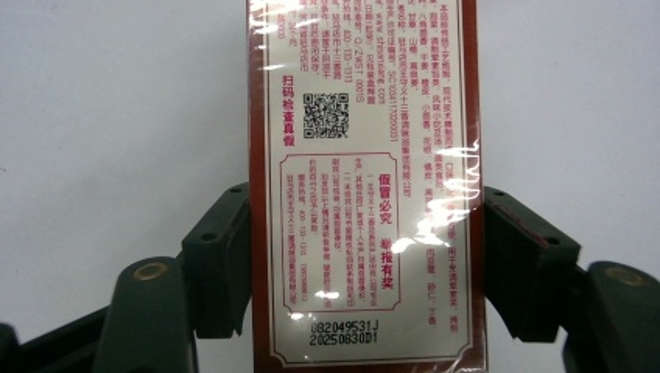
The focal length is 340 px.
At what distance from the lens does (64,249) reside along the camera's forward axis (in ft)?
0.449

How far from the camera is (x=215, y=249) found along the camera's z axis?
0.214ft

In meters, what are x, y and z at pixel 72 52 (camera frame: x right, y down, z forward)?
(-0.112, -0.059, 0.146)

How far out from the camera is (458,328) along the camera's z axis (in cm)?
7.6

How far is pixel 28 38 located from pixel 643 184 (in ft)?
0.895

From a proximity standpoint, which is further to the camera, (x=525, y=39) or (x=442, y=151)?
(x=525, y=39)

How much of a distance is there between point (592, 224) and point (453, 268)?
10.4 centimetres

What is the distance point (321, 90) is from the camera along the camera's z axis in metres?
0.074

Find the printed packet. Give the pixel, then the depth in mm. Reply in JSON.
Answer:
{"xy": [366, 177], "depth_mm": 75}

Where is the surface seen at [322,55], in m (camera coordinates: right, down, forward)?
(-0.002, -0.029, 0.075)

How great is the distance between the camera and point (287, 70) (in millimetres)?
74

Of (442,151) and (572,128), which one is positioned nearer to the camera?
(442,151)

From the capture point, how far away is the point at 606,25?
5.92 inches

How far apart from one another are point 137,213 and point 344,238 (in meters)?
0.104

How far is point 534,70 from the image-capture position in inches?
5.82

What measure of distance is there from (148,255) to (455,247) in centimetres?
12.0

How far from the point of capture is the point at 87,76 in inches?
5.71
